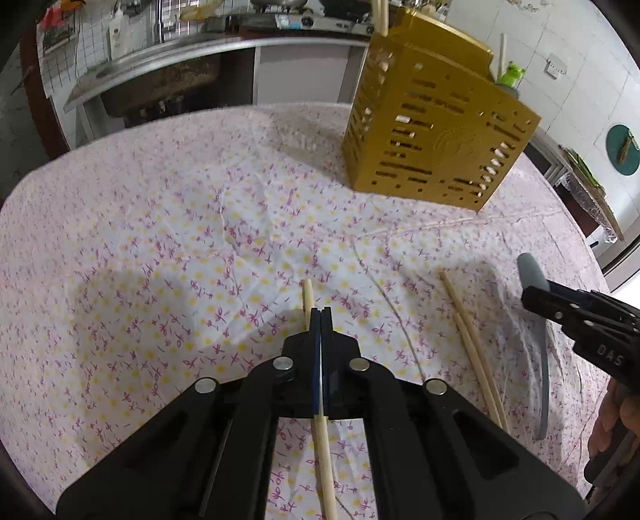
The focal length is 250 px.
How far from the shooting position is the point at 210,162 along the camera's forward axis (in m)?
0.193

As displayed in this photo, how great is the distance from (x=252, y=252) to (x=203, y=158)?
11.5 cm

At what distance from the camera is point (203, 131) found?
221mm

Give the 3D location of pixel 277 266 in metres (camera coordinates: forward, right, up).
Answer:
(0.152, -0.026, -0.007)

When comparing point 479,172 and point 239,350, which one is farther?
point 479,172

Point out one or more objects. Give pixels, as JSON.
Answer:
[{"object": "single chopstick", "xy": [325, 456]}]

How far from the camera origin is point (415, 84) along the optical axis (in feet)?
0.404

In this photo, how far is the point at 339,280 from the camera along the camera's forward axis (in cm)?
15.4

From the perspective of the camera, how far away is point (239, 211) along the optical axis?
0.554 ft

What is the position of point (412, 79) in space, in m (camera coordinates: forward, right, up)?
(0.120, 0.059, 0.112)

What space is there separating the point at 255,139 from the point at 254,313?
6.84 inches

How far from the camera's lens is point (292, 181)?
0.196 meters

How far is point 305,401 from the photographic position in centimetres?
6.6

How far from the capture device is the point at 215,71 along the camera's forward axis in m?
0.616

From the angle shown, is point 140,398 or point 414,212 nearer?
point 140,398

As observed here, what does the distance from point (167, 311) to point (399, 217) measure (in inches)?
7.21

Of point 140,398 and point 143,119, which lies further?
point 143,119

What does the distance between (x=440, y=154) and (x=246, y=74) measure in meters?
0.836
